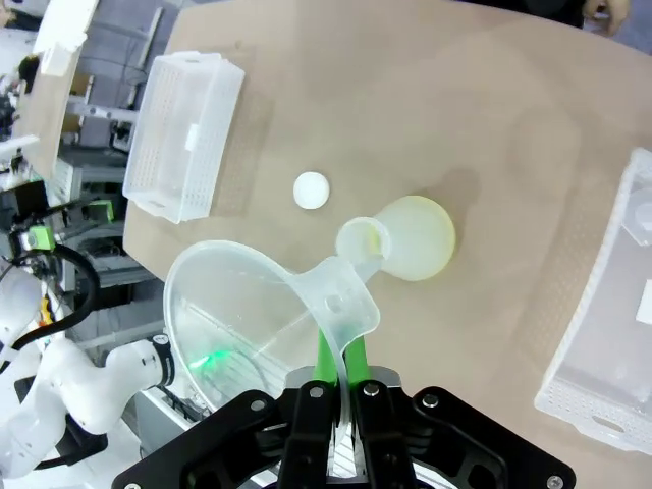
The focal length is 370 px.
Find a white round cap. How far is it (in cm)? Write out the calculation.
Location: (311, 185)
Edges: (311, 172), (311, 209)
Span in pixels = 209 - 172 = 37 px
Physical span: about 5.3 cm
Distance from the camera = focal length * physical span / span in pixels = 370 * 5.3 / 37 = 53.0 cm
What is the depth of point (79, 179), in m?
1.35
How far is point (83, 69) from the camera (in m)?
2.55
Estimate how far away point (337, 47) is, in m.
0.49
